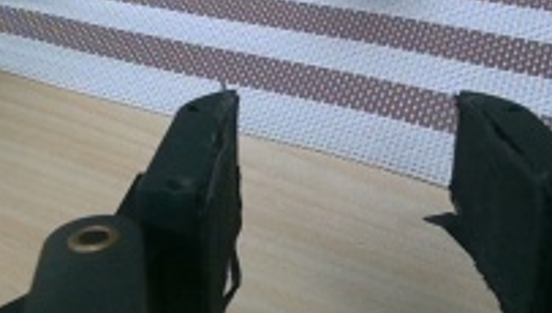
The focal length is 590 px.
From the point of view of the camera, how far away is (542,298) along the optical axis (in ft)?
0.245

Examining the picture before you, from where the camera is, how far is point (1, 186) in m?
0.177

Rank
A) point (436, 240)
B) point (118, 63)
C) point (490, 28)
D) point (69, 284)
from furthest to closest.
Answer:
point (118, 63)
point (490, 28)
point (436, 240)
point (69, 284)

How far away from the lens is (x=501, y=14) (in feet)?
0.536

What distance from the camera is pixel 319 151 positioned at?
158mm

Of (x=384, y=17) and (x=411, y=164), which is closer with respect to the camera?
(x=411, y=164)

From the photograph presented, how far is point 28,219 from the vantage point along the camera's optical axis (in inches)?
6.70

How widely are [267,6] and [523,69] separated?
0.079 m

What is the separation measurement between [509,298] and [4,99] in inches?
6.67

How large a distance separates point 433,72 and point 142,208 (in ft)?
0.360

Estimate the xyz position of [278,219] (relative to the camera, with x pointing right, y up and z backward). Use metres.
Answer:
(0.001, -0.016, -0.152)

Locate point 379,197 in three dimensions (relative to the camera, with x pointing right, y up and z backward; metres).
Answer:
(0.026, -0.010, -0.148)

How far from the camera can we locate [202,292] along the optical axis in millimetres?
76

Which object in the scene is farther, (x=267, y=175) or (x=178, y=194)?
(x=267, y=175)

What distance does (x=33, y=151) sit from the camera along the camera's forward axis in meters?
0.181

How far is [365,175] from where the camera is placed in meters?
0.152

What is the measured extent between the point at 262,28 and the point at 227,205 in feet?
0.350

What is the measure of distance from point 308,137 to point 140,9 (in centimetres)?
8.1

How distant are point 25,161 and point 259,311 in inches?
3.43

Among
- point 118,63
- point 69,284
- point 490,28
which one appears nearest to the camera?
point 69,284

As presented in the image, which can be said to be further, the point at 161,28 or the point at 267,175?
the point at 161,28

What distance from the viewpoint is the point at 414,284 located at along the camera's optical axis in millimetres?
137

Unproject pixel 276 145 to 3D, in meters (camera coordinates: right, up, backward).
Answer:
(0.000, 0.003, -0.162)
